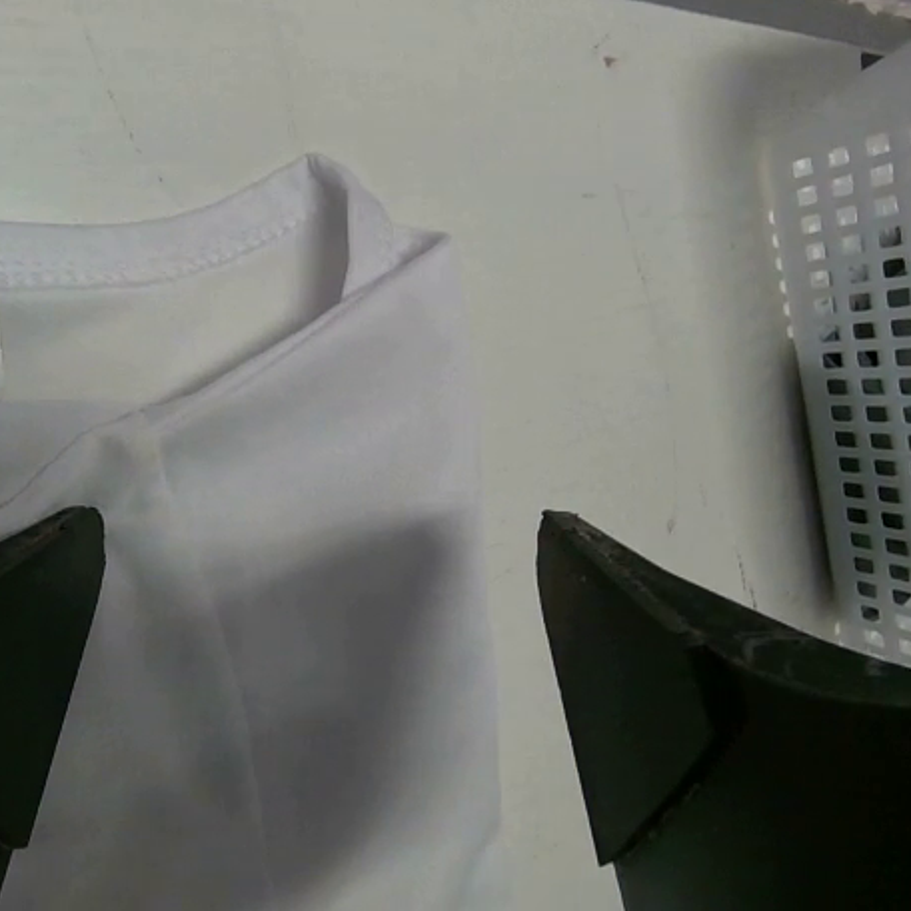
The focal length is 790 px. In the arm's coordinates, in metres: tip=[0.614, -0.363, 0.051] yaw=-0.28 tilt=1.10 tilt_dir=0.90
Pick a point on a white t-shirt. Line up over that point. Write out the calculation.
White t-shirt: pixel (240, 372)
Where the gripper would land: (249, 524)
Offset right in the image ~ -0.003 m
Offset up in the image ~ 0.032 m
Image right, in the arm's axes = (cos(yaw), sin(yaw)) = (cos(-0.28), sin(-0.28)) = (0.961, -0.276)
Image up, in the arm's axes = (-sin(yaw), cos(yaw)) = (0.276, 0.961)
Move = offset right * image right + offset up * image up = -0.003 * (0.961, -0.276) + 0.032 * (0.276, 0.961) = (0.006, 0.032) m
Goal = tip + move = (0.614, -0.363) + (0.006, 0.032) = (0.620, -0.331) m
Distance to move = sqrt(0.006**2 + 0.032**2) = 0.033 m
Lined up already (within 0.02 m)? 0.033 >= 0.02, so no
